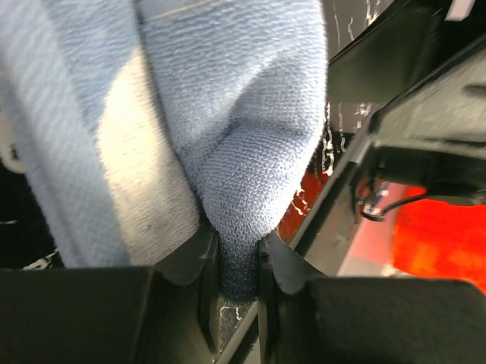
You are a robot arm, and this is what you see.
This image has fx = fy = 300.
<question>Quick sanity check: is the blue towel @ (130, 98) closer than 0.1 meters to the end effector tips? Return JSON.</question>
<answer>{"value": true}</answer>
